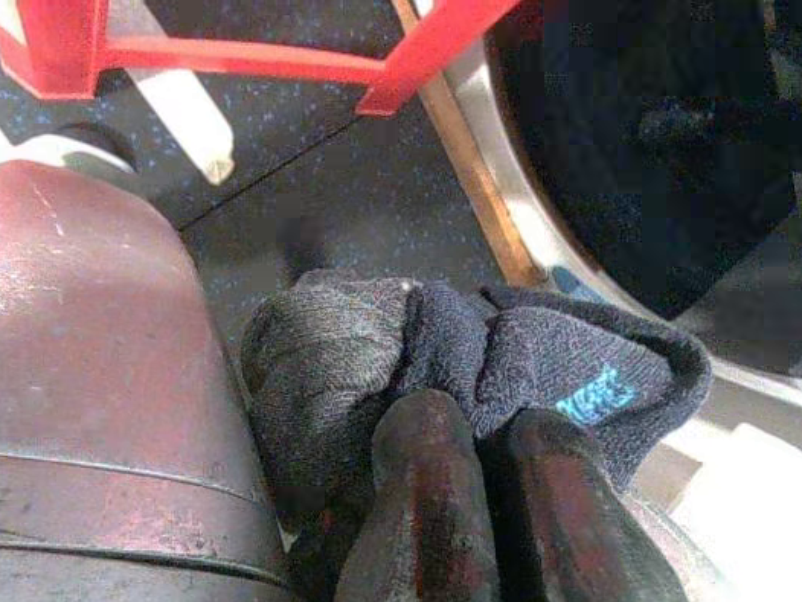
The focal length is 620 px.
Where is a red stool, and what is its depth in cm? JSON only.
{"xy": [54, 43], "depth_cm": 38.8}
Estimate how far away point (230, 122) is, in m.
0.565
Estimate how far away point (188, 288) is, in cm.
15.4
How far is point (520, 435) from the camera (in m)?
0.086
